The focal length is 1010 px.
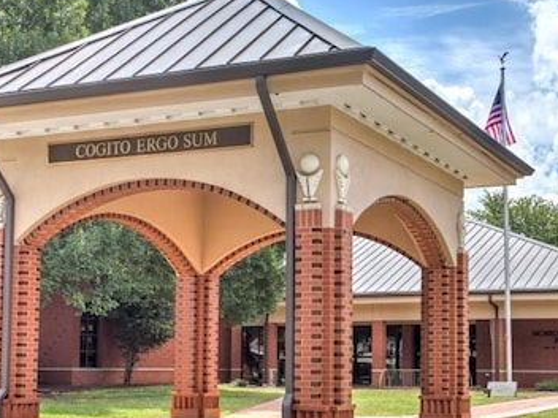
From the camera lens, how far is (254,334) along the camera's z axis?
40.7 m

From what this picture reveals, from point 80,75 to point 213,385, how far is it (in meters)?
6.52

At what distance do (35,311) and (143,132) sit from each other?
313cm

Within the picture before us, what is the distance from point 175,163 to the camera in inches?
538

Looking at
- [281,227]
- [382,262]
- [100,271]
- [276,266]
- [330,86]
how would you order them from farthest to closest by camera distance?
[382,262]
[276,266]
[100,271]
[281,227]
[330,86]

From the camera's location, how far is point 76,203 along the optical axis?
14.6m

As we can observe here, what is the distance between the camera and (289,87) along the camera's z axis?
1207cm

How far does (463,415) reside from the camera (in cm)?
1624

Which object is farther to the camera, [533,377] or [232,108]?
[533,377]

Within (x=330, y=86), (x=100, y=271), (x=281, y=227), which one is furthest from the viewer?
(x=100, y=271)

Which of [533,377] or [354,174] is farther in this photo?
[533,377]

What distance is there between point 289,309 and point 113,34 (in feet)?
18.5

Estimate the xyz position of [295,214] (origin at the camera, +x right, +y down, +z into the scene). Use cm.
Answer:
(21, 7, 1258)

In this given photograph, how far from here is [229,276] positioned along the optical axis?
101 feet

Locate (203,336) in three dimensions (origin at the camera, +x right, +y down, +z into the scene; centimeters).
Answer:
(-130, 222, 1759)

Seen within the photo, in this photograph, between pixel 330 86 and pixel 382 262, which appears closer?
pixel 330 86

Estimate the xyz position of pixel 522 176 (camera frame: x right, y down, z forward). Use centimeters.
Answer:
(427, -57, 1758)

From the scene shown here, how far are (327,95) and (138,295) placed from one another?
809 inches

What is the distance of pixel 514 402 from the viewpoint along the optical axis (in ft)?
78.1

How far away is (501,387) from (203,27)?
54.3 feet

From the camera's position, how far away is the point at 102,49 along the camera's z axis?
14.8m

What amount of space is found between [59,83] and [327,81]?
13.0 ft

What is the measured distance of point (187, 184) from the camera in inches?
539
